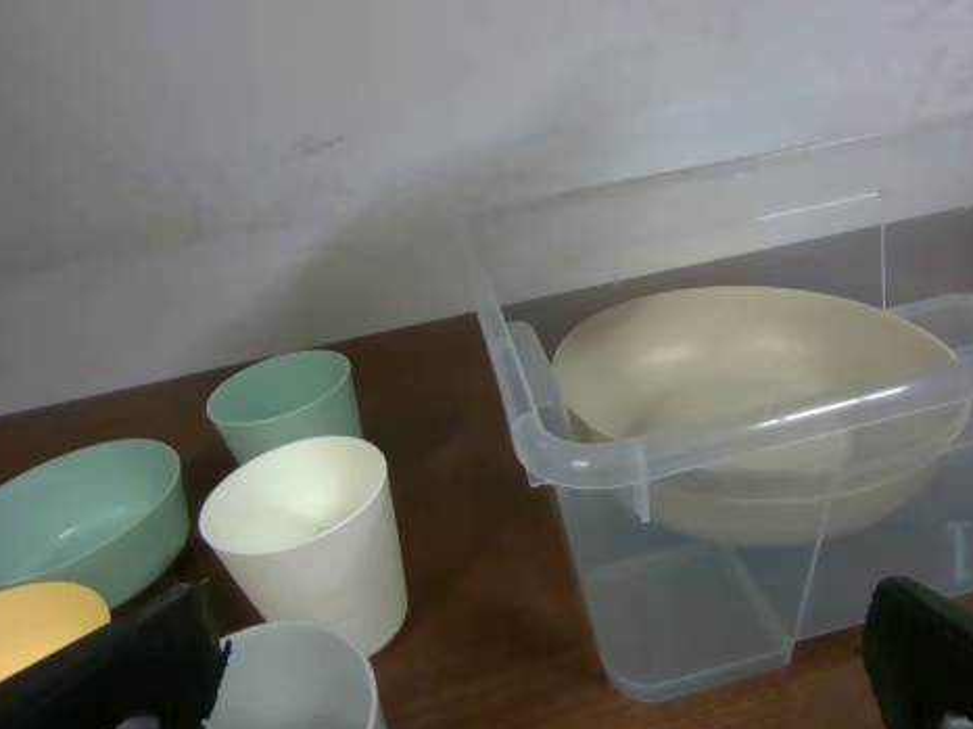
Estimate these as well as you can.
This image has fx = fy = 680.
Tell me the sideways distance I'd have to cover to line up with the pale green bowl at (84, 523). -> 28.7 cm to the left
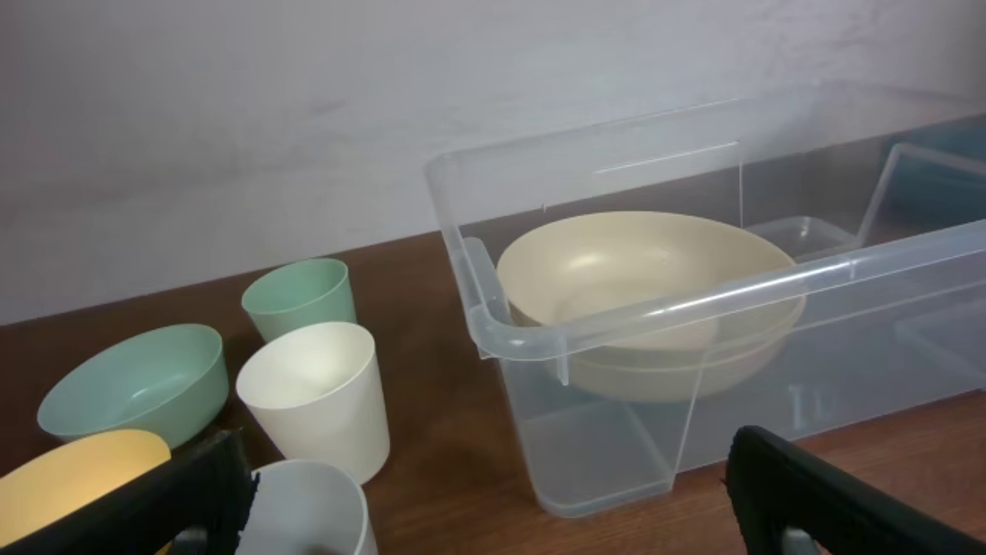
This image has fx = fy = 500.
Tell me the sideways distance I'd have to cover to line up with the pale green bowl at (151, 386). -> 28.7 cm to the left
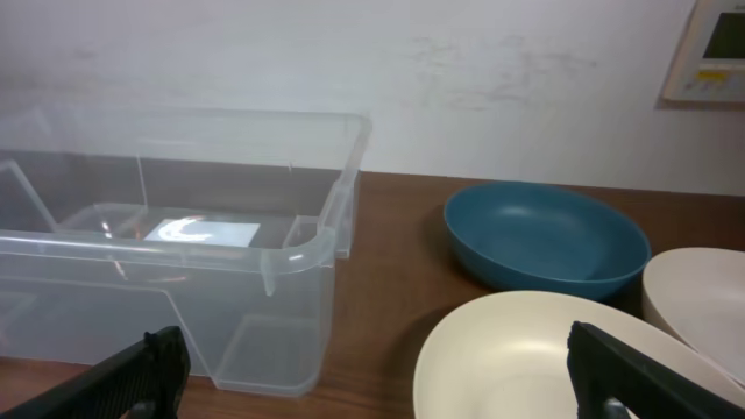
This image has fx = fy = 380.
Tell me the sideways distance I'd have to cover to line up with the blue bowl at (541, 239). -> 20.6 cm to the right
